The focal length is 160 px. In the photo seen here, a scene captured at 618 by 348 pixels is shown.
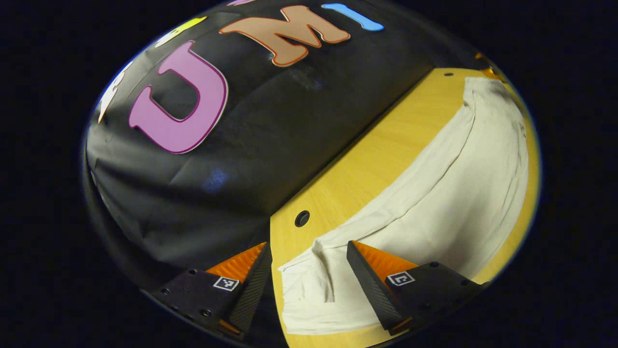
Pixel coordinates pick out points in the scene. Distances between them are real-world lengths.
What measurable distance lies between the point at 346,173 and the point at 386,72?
1.391 ft

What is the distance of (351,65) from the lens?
0.32 m

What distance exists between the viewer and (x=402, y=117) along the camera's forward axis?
375mm

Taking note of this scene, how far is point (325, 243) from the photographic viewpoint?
26.2 cm

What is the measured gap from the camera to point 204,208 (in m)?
0.38

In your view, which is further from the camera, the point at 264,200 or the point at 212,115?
the point at 264,200

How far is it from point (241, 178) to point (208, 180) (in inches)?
3.77

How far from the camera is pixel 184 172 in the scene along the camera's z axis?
317 millimetres

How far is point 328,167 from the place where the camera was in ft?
1.59

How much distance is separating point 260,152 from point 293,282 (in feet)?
1.18

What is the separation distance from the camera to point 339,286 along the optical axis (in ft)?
0.58

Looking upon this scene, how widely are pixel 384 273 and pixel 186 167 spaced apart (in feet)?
1.51

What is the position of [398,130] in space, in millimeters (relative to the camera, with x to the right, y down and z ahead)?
(246, -146, 360)

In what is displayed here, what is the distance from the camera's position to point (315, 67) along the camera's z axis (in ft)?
1.00

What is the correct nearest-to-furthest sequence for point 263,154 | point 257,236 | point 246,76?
point 246,76
point 263,154
point 257,236

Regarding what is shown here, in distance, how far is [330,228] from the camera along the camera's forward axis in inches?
11.70

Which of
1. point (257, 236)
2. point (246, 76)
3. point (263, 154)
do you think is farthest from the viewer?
point (257, 236)

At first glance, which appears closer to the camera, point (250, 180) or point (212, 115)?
point (212, 115)

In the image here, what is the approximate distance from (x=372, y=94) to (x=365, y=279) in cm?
51.0

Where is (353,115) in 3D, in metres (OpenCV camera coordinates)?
(0.133, -0.207, 0.416)

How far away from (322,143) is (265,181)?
0.680ft

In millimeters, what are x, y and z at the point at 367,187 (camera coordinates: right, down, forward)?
(123, 27, 311)

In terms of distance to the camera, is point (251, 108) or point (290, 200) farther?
point (290, 200)
